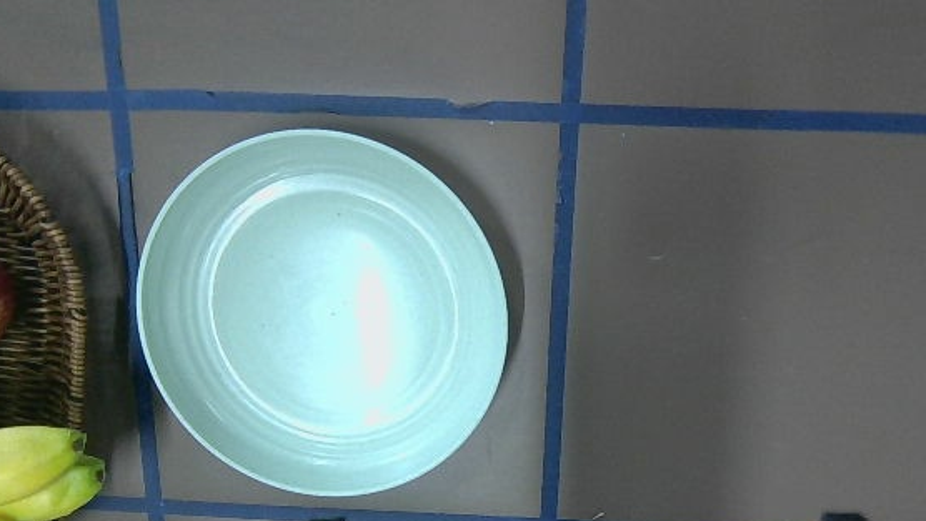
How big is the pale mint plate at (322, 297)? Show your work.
True size ≈ 19.4 cm
Opposite edges: (139, 312), (507, 312)
Apparent size = 507 - 139 = 368 px
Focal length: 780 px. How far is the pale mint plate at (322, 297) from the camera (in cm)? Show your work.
Distance = focal length × true size / apparent size = 780 × 19.4 / 368 = 41.1 cm
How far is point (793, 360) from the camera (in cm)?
42.9
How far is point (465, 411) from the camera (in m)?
0.42
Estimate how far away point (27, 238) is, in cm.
41.5
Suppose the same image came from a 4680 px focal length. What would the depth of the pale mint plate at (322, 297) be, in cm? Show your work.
Distance = focal length × true size / apparent size = 4680 × 19.4 / 368 = 246.7 cm
